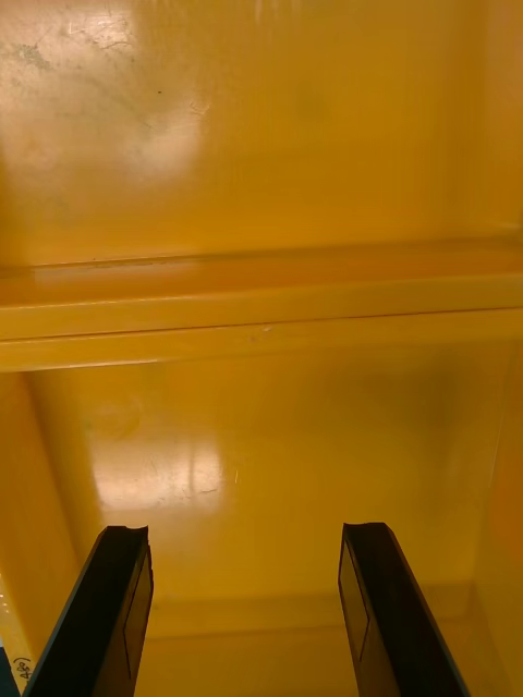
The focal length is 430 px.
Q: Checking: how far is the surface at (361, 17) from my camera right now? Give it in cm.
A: Its depth is about 20.0 cm.
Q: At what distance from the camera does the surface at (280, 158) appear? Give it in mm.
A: Roughly 221 mm from the viewpoint.
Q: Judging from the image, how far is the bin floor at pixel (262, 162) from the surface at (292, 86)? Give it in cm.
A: It's about 3.8 cm.
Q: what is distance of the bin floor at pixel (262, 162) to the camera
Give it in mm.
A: I'd say 222 mm.
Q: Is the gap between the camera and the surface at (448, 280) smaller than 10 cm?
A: No
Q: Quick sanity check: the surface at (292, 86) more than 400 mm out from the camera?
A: No
